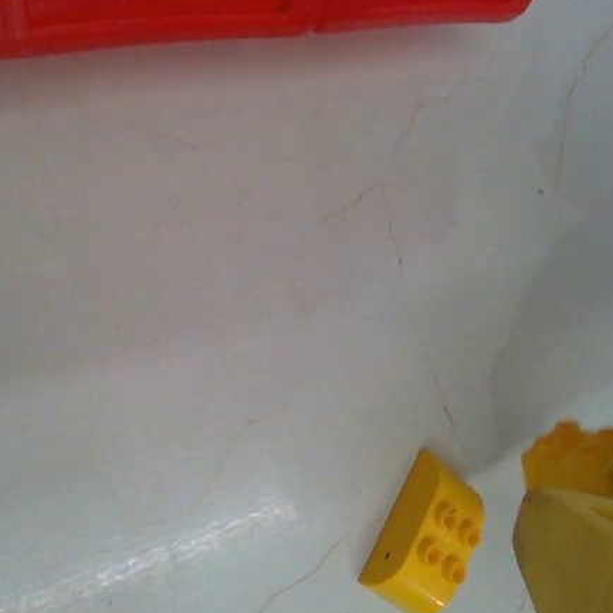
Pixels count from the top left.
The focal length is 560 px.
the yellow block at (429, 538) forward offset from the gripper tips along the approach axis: 9 centimetres
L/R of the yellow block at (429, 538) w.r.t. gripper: right
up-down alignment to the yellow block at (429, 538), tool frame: down 11 centimetres
